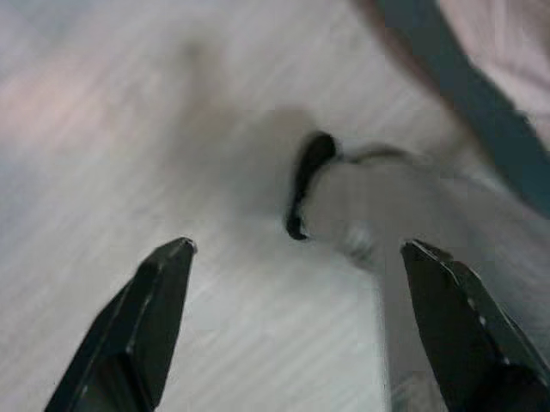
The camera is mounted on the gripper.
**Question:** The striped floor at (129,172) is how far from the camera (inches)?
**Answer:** Estimated at 24.0 in.

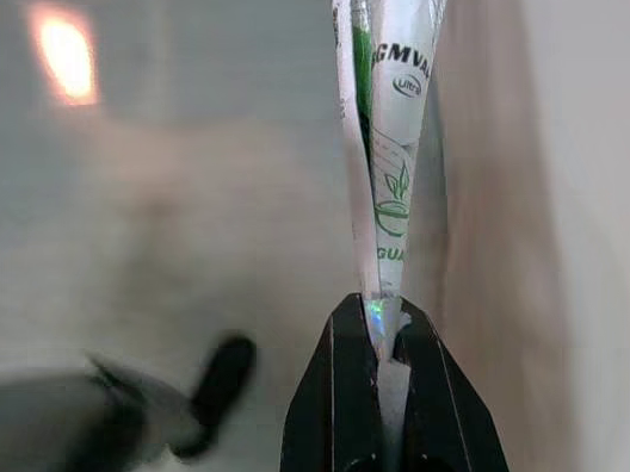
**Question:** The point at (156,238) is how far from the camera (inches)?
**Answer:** Estimated at 31.8 in.

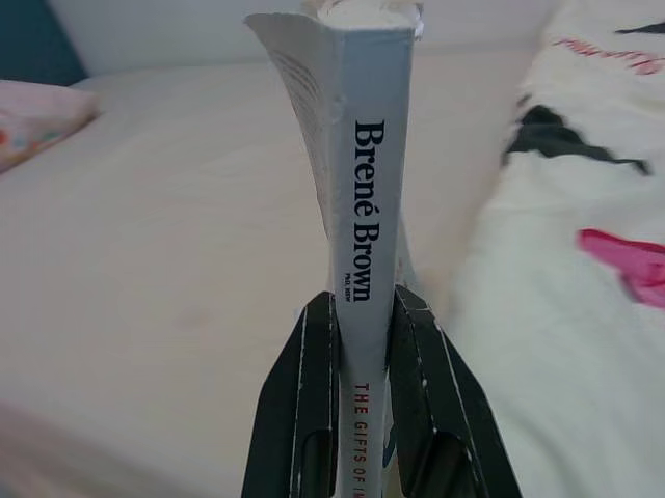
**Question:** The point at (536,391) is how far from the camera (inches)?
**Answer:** Estimated at 9.2 in.

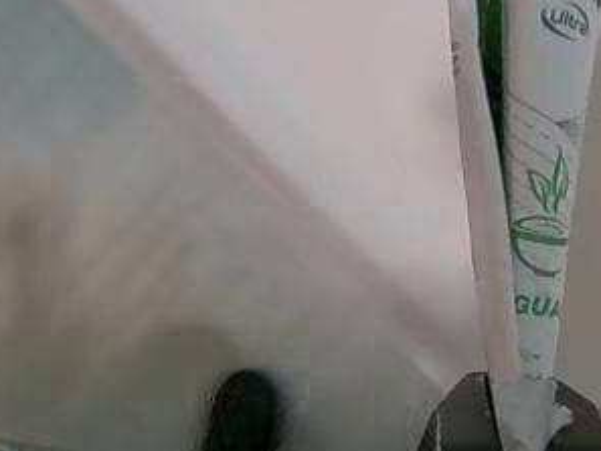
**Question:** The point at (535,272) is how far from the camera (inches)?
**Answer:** Estimated at 2.9 in.

